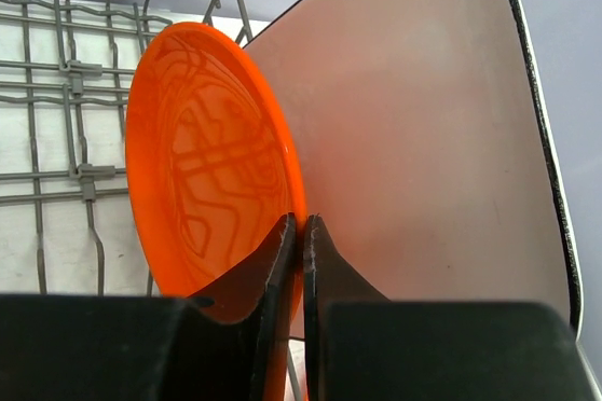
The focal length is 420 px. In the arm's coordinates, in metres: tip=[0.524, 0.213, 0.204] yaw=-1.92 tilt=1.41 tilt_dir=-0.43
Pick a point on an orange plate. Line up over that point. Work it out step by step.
Orange plate: pixel (214, 176)
Going straight down, the gripper lands at: (191, 316)
Offset right in the picture ≈ -0.025 m (as if seen from straight overhead; perspective puts the point's pixel right of the landing spot)
Offset up in the picture ≈ 0.033 m
Picture right, in the arm's axes = (cos(yaw), sin(yaw)) = (cos(-1.92), sin(-1.92)) = (-0.342, -0.940)
Picture up, in the arm's axes = (-sin(yaw), cos(yaw)) = (0.940, -0.342)
Move = offset right × picture right + offset up × picture up = -0.025 × (-0.342, -0.940) + 0.033 × (0.940, -0.342) = (0.040, 0.012) m
Goal = tip + move = (0.524, 0.213) + (0.040, 0.012) = (0.564, 0.225) m
Distance to move = √(0.040² + 0.012²) = 0.042 m
Lined up before the move (within 0.02 m)? 0.042 ≥ 0.02, so no
